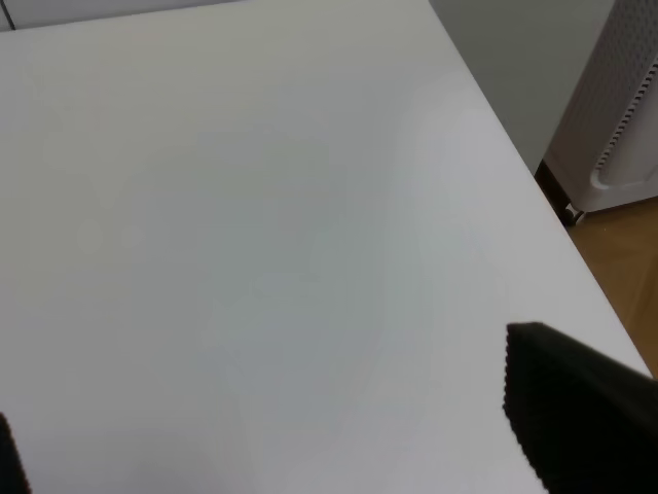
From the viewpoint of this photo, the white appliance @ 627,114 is 106.2 centimetres away.
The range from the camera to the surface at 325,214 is 39.2 centimetres.
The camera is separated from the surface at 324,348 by 33.1 centimetres.
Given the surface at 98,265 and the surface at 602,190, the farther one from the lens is the surface at 602,190.
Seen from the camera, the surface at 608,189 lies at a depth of 121.9 centimetres.
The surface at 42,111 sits 46.6 centimetres from the camera.
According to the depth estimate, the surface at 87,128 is 45.3 centimetres from the camera.
